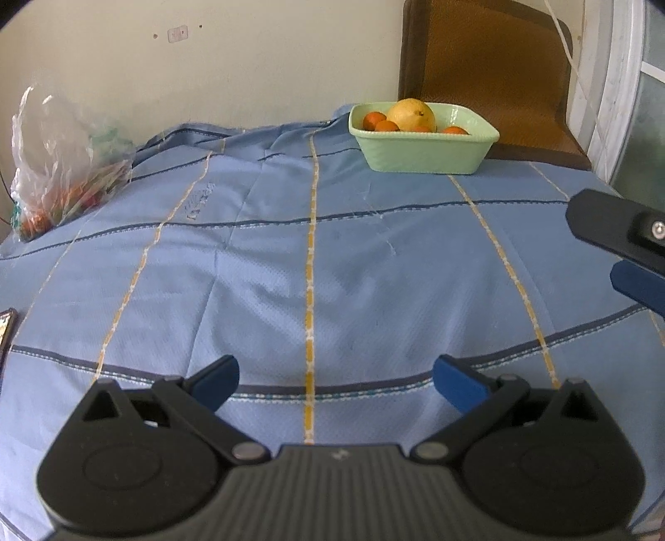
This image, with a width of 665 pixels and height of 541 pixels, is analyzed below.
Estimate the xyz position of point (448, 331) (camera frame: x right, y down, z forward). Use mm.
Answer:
(67, 28, 184)

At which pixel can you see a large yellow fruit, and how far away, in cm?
(412, 114), 33.3 cm

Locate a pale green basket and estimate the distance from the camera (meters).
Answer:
[424, 152], 0.302 meters

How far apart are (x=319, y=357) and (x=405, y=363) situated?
49 millimetres

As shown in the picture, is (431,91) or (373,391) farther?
(431,91)

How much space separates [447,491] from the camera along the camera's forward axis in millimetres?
46

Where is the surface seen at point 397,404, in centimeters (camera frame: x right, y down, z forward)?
(3.0, 6.2, 15.4)

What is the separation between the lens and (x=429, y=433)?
0.465ft

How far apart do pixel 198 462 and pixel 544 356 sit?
200 millimetres

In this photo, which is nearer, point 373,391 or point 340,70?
point 373,391

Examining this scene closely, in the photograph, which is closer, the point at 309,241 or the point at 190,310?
the point at 190,310

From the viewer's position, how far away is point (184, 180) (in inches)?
13.82

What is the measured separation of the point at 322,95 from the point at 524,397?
499 mm

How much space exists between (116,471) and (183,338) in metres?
0.153

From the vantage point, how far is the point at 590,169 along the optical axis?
39.8 cm

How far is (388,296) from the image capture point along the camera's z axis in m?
0.204

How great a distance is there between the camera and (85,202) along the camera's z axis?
32.4 centimetres

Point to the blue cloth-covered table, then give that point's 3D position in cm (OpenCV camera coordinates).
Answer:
(332, 258), at (-0.6, -2.1, 23.1)

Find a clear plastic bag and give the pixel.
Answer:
[62,166]

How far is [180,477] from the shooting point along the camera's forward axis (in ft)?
0.153

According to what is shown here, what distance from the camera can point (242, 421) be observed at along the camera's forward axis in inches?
5.83
